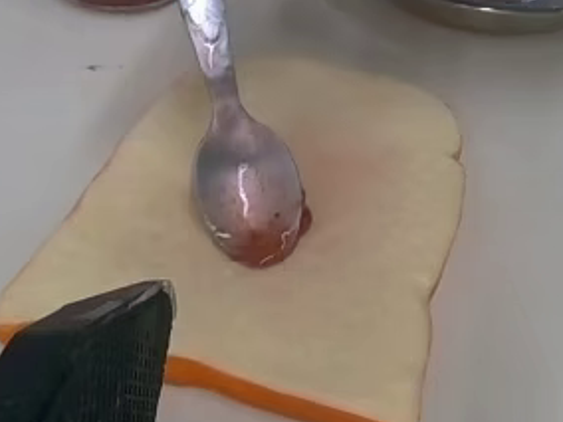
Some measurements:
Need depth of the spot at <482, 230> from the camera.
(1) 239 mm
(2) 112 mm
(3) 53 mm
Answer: (1)
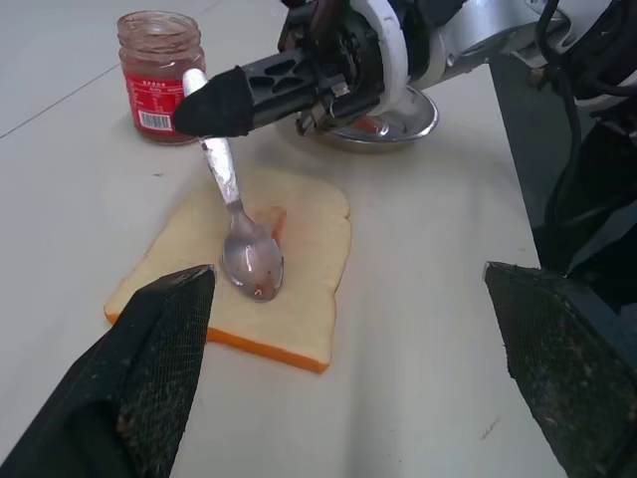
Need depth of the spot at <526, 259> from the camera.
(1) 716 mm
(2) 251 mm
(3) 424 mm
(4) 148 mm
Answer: (2)
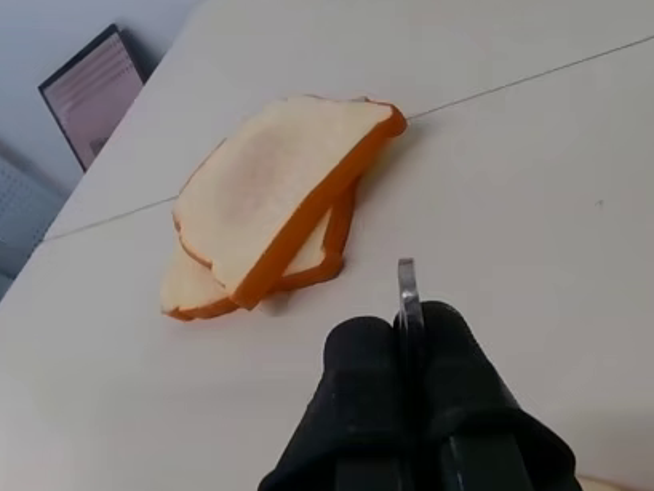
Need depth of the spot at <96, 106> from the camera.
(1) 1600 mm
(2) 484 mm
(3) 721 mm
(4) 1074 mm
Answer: (4)
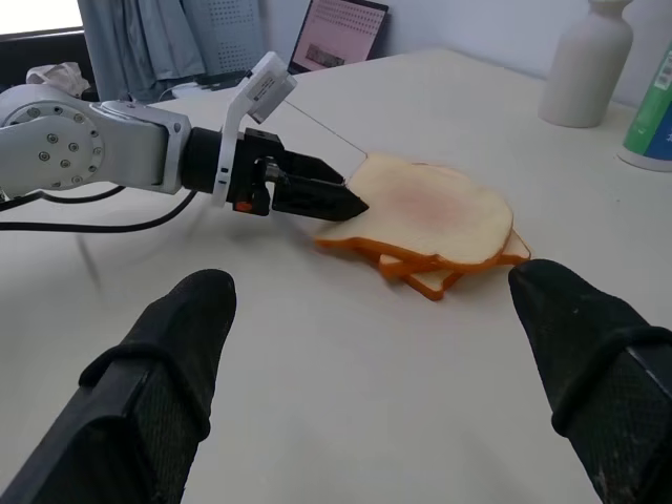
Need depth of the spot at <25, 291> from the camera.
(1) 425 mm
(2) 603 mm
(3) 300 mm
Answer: (3)
